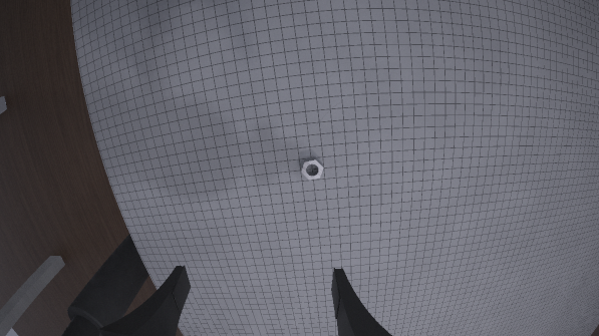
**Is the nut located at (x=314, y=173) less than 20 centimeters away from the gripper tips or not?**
Yes.

